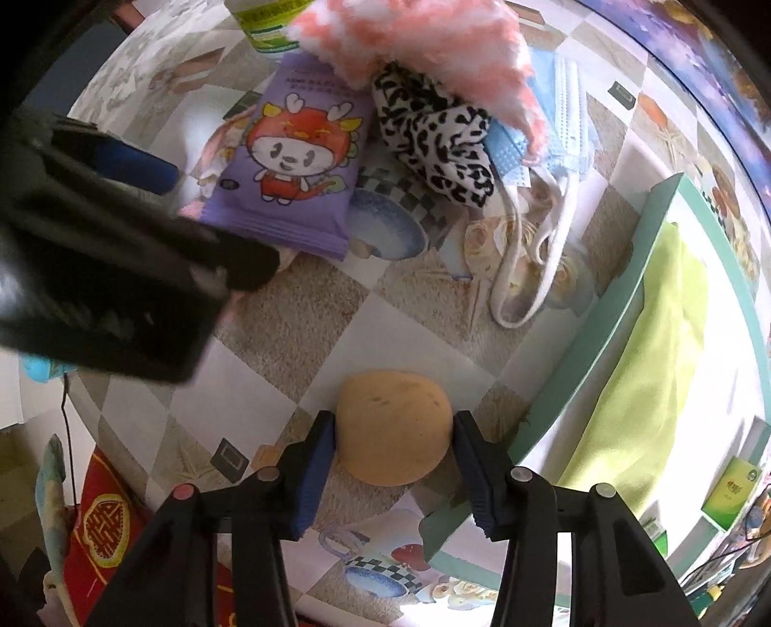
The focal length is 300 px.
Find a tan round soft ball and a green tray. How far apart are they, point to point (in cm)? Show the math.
Tan round soft ball: at (392, 427), depth: about 10.8 cm
Green tray: at (621, 309), depth: about 9.2 cm
Difference in the image plane: about 10.2 cm
Depth difference = 10.8 - 9.2 = 1.6 cm
Straight-line distance = sqrt(difference in the image plane^2 + depth difference^2) = sqrt(10.2^2 + 1.6^2) = 10.3 cm
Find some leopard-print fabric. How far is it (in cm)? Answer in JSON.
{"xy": [433, 140], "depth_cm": 7.6}
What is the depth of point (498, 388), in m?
0.125
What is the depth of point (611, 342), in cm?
11.5
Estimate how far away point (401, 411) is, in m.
0.108
